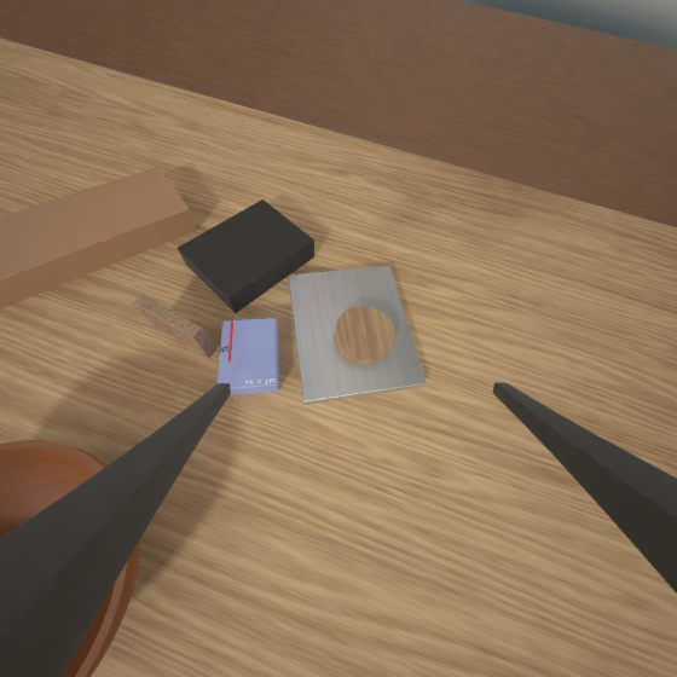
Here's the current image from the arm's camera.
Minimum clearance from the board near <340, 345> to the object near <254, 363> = 14 millimeters
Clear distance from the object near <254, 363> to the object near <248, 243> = 15 millimeters
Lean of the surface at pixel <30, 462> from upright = 24°
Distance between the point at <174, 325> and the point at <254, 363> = 61 millimeters
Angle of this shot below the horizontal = 63°
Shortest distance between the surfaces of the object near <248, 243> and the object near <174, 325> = 35 millimeters
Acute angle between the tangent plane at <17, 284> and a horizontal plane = 90°
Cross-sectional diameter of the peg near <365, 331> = 49 millimeters
